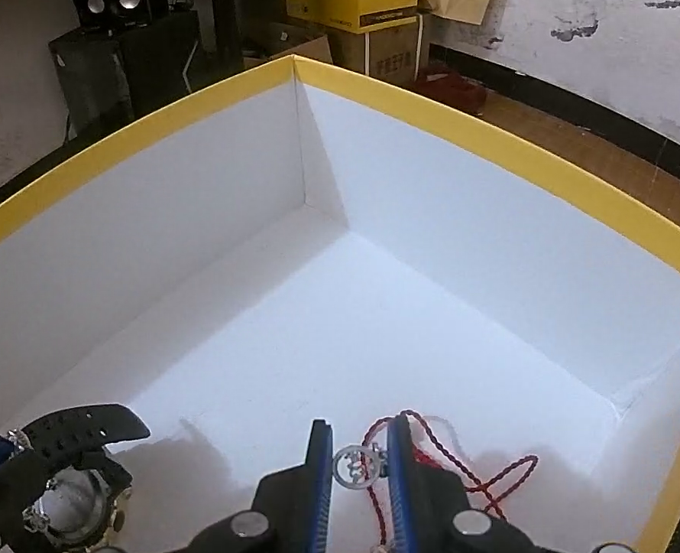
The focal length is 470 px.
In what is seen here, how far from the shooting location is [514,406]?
0.678ft

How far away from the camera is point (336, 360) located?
22.9 cm

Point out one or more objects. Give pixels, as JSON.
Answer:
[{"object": "small silver ring charm", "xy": [354, 464]}]

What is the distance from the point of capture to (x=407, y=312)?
24.8 centimetres

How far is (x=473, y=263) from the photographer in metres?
0.227

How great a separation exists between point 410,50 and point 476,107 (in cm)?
26.0

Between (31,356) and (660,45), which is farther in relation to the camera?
(660,45)

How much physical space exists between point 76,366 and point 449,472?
8.54 inches

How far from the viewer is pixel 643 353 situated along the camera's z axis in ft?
0.564

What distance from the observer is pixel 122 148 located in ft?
0.632

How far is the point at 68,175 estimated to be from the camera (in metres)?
0.177

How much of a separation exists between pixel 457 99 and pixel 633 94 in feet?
1.818

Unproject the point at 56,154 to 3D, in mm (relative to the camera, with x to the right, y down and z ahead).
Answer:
(-782, -353, 1092)

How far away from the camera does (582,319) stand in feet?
0.627

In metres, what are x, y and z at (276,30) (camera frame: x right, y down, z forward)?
(-0.180, -0.679, 1.159)

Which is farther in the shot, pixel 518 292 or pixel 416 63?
pixel 416 63

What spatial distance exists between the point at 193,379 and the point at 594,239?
195 millimetres

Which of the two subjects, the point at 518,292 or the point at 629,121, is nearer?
the point at 518,292
